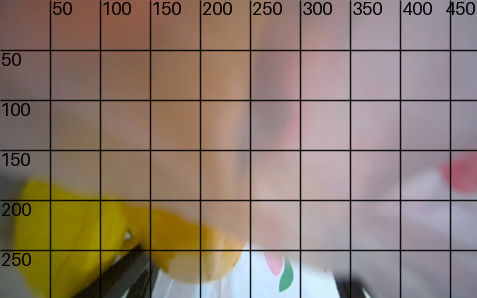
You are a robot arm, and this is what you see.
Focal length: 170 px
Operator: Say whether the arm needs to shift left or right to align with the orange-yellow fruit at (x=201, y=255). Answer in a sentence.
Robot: Compared with the jaws, the orange-yellow fruit at (x=201, y=255) is off to the left.
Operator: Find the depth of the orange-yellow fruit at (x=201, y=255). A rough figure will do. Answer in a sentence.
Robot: Along the camera's viewing axis, the orange-yellow fruit at (x=201, y=255) is 7 cm out.
